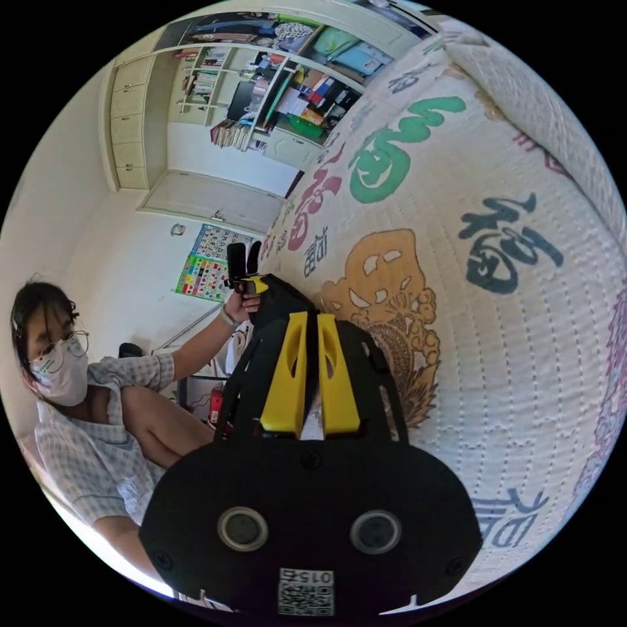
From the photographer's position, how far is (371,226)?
163mm

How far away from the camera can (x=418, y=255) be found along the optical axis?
0.114 metres

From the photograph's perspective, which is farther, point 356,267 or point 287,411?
point 356,267

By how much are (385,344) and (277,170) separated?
312.6 centimetres

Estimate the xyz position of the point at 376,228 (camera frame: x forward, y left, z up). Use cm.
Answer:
(15.8, -6.1, 8.8)

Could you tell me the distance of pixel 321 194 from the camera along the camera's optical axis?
287 mm

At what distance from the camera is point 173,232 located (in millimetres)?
1753

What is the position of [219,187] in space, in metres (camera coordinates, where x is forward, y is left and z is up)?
(2.137, 1.419, 1.985)

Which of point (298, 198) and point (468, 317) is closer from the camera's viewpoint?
point (468, 317)

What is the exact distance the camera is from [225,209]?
215.6 centimetres

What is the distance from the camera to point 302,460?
4.5 centimetres

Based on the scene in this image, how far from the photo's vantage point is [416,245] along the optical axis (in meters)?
0.117

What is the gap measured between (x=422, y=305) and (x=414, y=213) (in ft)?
0.256

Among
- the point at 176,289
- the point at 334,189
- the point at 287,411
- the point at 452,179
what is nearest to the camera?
the point at 287,411

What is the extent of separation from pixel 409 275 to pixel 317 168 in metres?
0.416

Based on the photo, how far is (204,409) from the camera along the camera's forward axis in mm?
1538

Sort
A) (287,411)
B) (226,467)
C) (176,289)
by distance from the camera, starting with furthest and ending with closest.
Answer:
(176,289), (287,411), (226,467)

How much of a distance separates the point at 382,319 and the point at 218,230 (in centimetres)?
259.5

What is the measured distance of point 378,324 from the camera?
139 millimetres

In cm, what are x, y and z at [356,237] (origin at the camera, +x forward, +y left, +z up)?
(18.4, -4.7, 8.9)

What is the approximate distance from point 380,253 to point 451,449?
15.4 centimetres

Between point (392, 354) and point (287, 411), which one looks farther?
point (392, 354)

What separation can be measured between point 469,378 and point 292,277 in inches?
12.14
